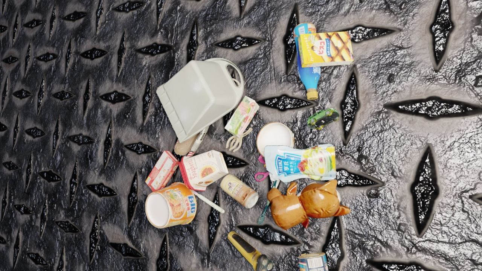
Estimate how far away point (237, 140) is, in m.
1.092
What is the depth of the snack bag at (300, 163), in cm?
94.8
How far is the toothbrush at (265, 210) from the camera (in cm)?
103.3
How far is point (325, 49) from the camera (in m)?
0.929
